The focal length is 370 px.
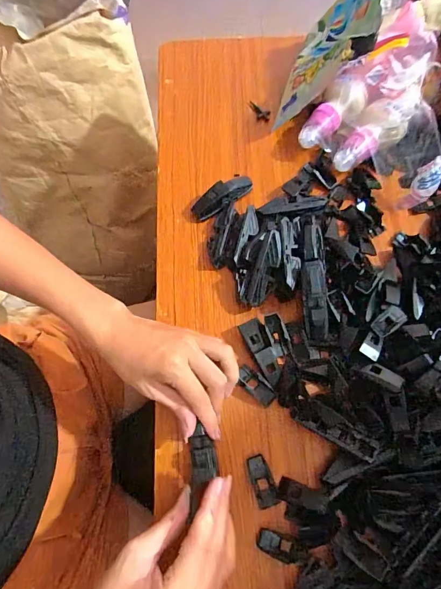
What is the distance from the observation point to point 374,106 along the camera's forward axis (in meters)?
0.395

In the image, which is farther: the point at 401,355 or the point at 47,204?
the point at 47,204

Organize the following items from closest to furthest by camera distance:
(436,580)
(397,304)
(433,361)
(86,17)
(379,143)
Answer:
(436,580)
(433,361)
(397,304)
(379,143)
(86,17)

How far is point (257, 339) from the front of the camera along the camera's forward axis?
339mm

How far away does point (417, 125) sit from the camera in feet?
1.234

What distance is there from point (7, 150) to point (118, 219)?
232mm

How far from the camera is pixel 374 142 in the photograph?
39.2 centimetres

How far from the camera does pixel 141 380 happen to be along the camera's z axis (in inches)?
11.84

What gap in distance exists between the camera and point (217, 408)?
312 millimetres

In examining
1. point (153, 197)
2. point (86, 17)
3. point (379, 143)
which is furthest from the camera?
point (153, 197)

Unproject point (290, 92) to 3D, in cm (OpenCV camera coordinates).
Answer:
(8.0, -23.2, 42.4)

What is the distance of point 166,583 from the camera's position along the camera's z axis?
0.755ft

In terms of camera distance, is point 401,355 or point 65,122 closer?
point 401,355

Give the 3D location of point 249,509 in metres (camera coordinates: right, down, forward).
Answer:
(0.024, 0.178, 0.301)

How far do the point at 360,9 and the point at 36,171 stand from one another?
0.594 m

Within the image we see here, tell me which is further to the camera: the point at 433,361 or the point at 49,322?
the point at 49,322

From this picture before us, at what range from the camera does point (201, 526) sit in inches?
9.80

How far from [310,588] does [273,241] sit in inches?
10.91

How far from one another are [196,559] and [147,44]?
154.9 cm

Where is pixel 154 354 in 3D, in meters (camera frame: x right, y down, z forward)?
(-0.053, 0.048, 0.292)

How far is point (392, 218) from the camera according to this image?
1.296 ft

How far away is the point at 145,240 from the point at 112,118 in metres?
0.266

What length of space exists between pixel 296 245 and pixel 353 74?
0.208 m
